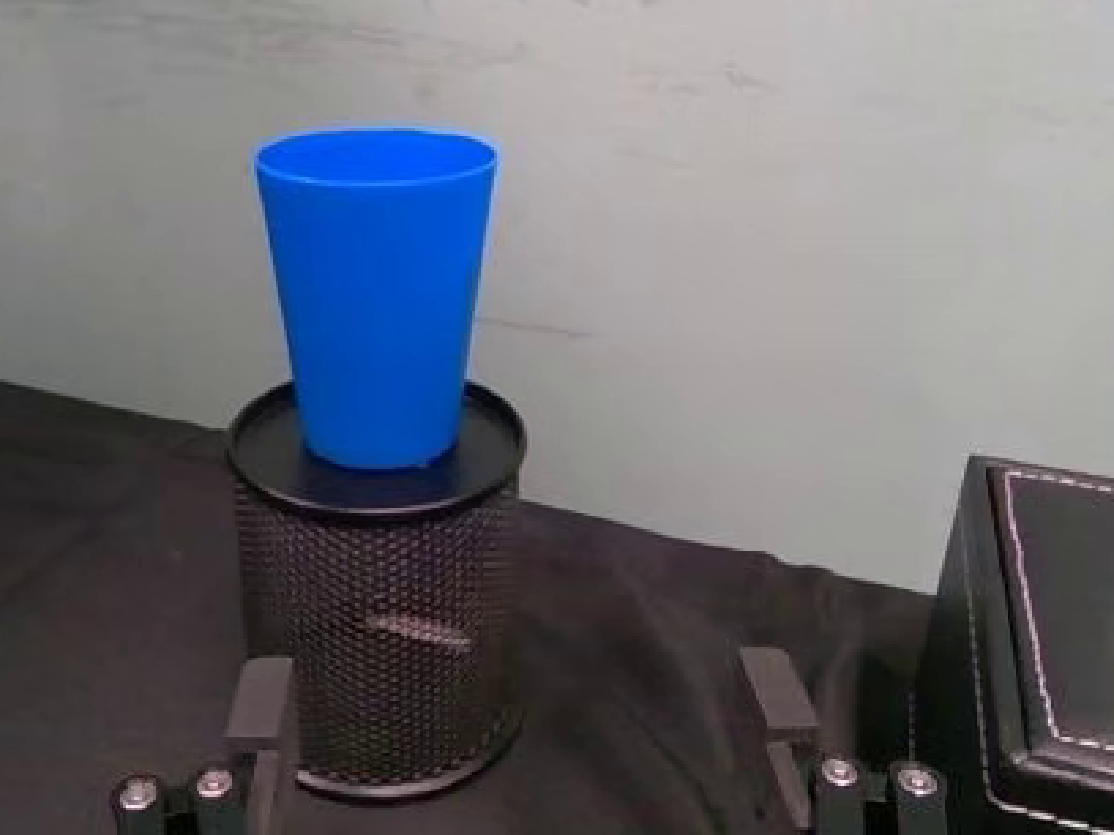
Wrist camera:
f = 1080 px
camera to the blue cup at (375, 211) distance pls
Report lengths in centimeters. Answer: The blue cup at (375, 211) sits about 24.8 cm away.
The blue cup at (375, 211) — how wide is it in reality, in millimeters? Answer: About 49 mm, judging by the image.
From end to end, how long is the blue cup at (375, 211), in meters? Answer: About 0.094 m.
